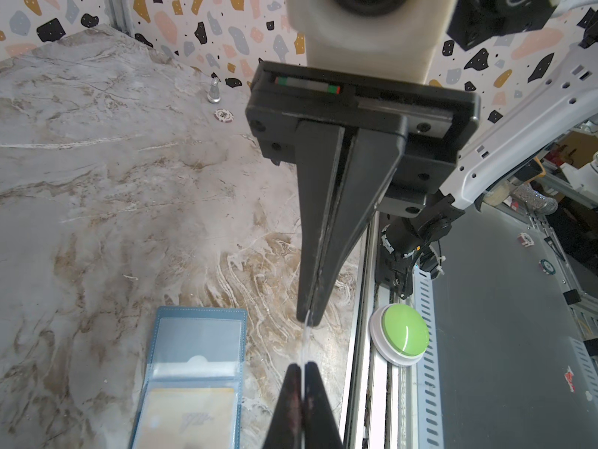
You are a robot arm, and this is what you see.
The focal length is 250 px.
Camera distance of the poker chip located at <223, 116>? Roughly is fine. approx. 22 inches
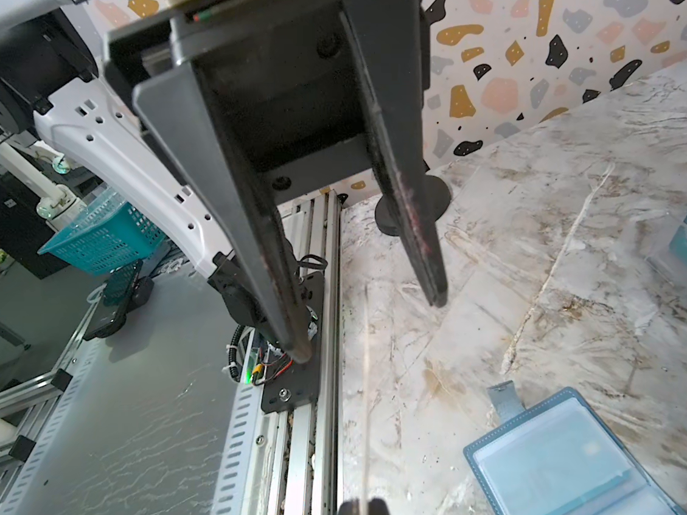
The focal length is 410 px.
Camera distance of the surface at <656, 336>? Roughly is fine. approx. 13 inches
